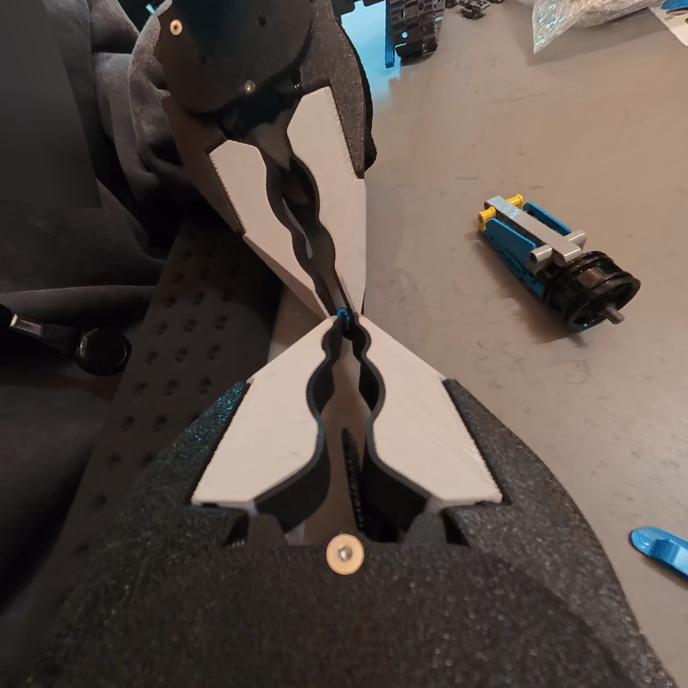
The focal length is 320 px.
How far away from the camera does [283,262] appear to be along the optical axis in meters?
0.152

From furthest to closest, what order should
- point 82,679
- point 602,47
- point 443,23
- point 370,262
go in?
1. point 443,23
2. point 602,47
3. point 370,262
4. point 82,679

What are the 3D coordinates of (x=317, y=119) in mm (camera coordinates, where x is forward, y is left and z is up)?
(142, 11, 98)

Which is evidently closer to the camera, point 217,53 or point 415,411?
point 415,411

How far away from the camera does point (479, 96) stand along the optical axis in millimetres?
260

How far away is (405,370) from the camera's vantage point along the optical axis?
9.8 cm

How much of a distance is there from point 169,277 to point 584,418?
271mm

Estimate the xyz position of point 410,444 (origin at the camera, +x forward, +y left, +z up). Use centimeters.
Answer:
(7.4, -1.6, -2.4)

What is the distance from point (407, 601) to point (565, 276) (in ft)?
0.481

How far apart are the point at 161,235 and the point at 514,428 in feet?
1.068

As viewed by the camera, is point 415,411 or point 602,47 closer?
point 415,411

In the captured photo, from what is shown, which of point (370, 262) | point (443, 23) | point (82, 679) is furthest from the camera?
point (443, 23)

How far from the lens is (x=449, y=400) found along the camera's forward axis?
0.284 ft

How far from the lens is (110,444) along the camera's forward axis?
183 mm

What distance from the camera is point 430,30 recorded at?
11.49 inches

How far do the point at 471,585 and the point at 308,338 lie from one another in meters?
0.085

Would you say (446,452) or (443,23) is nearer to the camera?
(446,452)

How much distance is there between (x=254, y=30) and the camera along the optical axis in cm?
14.0

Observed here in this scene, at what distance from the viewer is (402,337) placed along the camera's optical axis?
18.2 centimetres

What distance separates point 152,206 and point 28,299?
5.07 inches

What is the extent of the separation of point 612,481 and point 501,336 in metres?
0.075

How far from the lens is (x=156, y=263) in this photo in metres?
0.285

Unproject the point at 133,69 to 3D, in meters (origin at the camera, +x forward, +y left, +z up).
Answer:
(0.224, 0.143, 0.186)
